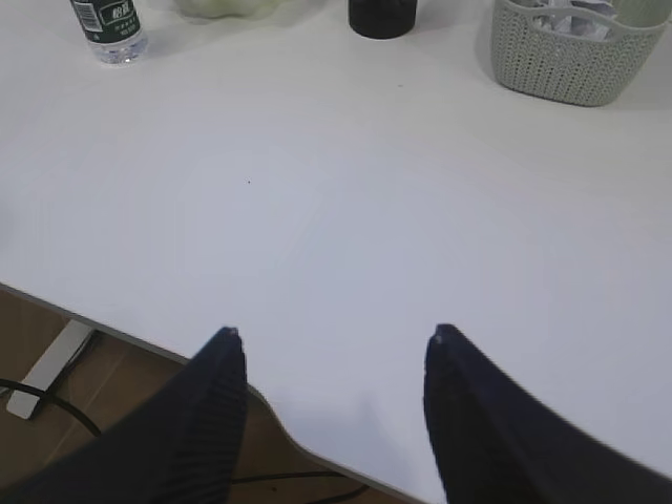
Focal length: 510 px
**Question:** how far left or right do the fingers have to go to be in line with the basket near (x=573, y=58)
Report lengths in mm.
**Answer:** It's 225 millimeters right.

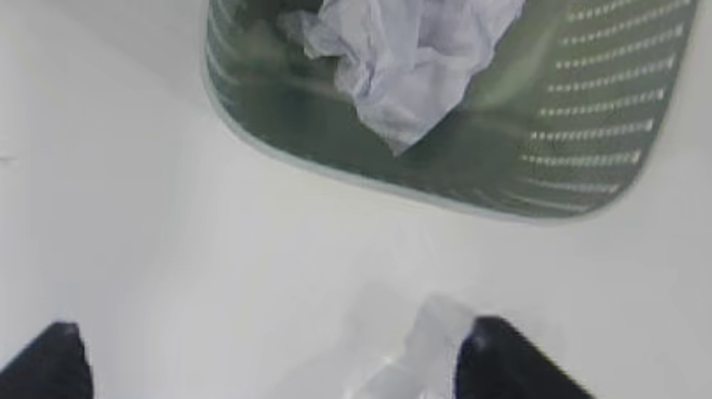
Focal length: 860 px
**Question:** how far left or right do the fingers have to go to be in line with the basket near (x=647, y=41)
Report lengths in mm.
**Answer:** It's 133 millimeters right.

